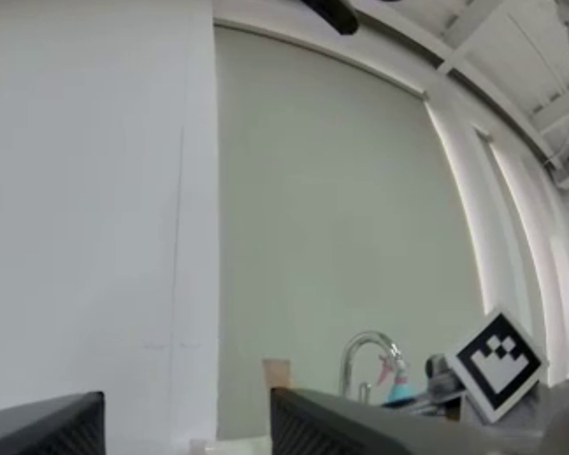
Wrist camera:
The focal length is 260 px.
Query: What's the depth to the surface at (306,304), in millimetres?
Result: Around 829 millimetres.
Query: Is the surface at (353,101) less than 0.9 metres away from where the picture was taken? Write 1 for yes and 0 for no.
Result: 0
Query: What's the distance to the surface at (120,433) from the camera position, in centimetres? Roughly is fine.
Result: Around 33 centimetres.
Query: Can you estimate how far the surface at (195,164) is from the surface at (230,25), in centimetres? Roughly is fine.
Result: Around 109 centimetres.
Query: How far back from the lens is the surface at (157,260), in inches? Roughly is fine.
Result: Around 19 inches.
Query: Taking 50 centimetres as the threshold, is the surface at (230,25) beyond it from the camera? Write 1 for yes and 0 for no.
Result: 1
